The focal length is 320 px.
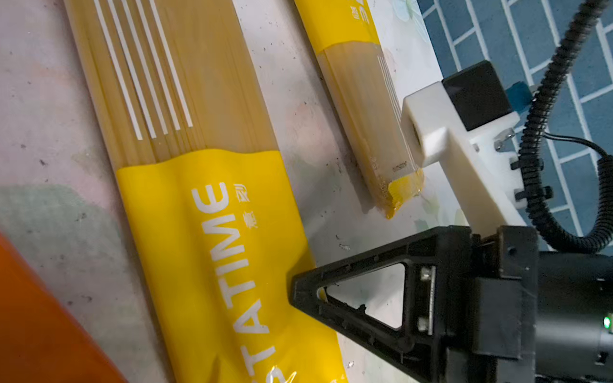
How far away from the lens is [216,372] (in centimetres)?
12.6

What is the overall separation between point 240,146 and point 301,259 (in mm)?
60

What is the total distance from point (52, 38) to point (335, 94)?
17.3cm

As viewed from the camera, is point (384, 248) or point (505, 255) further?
point (384, 248)

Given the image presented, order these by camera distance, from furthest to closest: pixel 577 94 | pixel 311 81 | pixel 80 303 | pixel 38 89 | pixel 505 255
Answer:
pixel 577 94 > pixel 311 81 > pixel 38 89 > pixel 80 303 > pixel 505 255

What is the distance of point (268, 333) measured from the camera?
5.27 inches

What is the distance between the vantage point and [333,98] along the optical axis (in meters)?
0.275

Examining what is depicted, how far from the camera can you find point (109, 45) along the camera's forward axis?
0.502 feet

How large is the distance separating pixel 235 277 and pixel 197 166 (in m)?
0.047

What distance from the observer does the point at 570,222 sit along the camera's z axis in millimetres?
450

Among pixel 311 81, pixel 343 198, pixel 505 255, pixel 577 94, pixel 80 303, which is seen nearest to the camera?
pixel 505 255

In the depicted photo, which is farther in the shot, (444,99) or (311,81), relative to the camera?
(311,81)

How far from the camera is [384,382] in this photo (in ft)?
0.729

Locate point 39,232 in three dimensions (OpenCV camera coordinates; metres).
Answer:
(-0.104, 0.016, 0.135)

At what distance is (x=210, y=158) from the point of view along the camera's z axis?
148 millimetres

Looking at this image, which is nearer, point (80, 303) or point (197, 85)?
point (80, 303)

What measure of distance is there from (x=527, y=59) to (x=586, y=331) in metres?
0.475

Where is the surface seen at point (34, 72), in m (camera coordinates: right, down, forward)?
(-0.114, -0.045, 0.156)

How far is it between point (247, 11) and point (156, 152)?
0.492 feet

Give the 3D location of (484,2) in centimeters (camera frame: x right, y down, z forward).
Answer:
(26.2, -25.4, 49.5)

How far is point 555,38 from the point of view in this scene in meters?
0.440

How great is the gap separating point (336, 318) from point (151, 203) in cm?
9.1

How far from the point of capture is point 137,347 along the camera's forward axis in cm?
13.9
